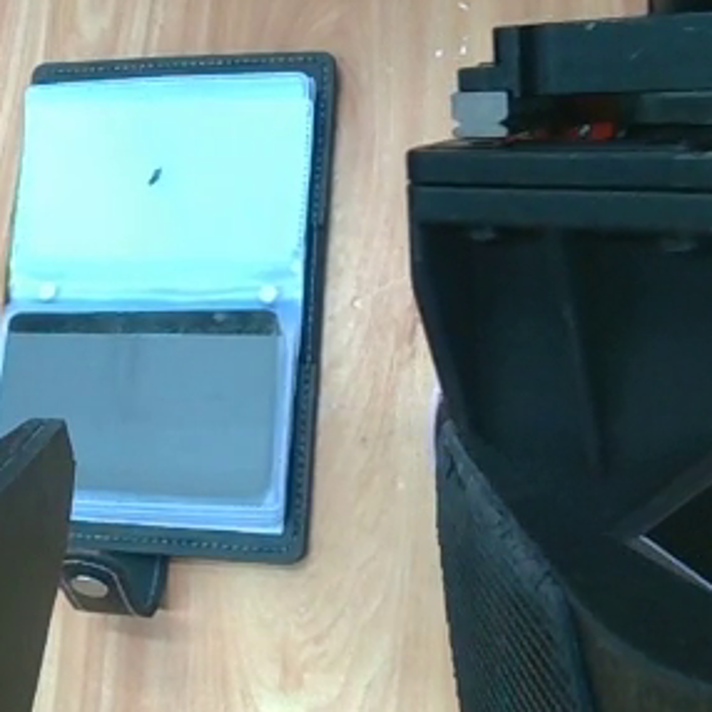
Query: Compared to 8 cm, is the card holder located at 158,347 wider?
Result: Yep.
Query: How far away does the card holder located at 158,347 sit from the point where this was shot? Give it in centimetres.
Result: Around 31.8 cm.
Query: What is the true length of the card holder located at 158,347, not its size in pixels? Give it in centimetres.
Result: Around 17.2 cm.
